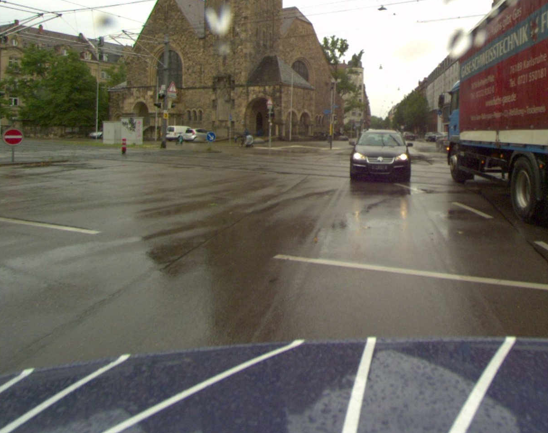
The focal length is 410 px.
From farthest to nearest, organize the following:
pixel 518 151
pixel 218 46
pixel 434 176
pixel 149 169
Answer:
pixel 218 46 > pixel 149 169 > pixel 434 176 > pixel 518 151

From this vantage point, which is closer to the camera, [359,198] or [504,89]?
[504,89]

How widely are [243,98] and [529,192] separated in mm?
47215

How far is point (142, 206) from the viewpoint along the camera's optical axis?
9481 millimetres

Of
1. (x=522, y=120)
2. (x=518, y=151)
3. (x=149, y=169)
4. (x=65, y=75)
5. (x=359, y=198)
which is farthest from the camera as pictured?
(x=65, y=75)

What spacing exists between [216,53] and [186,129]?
10.4m

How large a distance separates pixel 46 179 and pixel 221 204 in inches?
296

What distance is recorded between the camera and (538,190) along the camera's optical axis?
5256mm

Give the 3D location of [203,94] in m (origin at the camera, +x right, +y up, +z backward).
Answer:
(-8.92, 15.69, -54.50)

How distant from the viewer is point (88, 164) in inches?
736

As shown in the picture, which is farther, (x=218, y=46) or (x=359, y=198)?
(x=218, y=46)

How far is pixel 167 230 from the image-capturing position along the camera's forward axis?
7276 millimetres

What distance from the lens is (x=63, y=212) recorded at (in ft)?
30.2

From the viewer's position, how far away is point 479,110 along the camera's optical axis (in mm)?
7798

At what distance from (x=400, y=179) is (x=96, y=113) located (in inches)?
2378

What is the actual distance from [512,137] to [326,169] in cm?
966

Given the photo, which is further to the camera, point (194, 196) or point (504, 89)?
point (194, 196)

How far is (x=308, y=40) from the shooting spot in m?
60.9

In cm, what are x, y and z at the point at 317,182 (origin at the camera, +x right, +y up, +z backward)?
(129, 99, -1218)

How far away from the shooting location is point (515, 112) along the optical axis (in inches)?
228

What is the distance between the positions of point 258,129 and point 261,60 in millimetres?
8720

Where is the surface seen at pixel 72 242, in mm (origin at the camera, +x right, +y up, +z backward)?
(-2785, -277, -6957)

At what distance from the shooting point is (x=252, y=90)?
4945 cm
